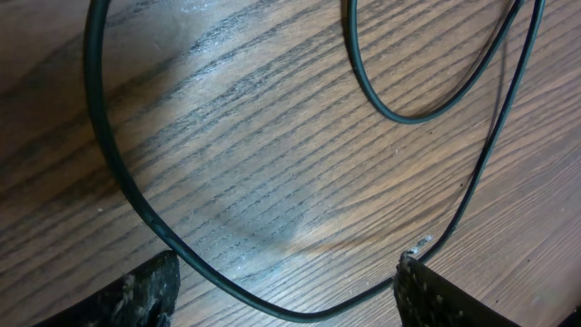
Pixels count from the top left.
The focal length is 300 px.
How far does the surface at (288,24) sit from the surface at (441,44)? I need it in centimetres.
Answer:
About 8.7 cm.
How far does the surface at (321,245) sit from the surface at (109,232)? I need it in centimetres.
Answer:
About 10.1 cm.
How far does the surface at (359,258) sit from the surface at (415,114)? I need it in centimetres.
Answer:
About 8.9 cm.
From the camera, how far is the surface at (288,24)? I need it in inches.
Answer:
About 4.5 in.
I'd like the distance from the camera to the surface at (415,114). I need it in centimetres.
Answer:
About 15.9 cm.
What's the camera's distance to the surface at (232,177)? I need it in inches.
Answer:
About 5.0 in.
